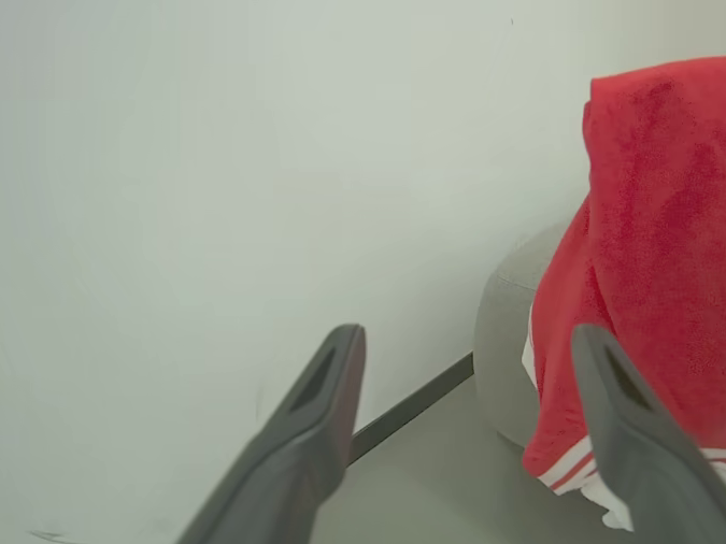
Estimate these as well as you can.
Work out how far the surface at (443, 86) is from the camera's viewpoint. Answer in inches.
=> It's 30.6 inches away.
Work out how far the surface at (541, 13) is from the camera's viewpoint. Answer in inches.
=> It's 33.6 inches away.
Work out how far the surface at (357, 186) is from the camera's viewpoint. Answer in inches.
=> It's 29.3 inches away.
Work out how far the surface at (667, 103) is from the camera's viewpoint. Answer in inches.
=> It's 7.7 inches away.
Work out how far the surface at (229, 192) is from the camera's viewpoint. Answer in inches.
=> It's 25.7 inches away.
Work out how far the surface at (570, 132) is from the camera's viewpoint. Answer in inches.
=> It's 38.8 inches away.
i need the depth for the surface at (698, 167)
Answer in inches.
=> 7.6 inches from the camera.
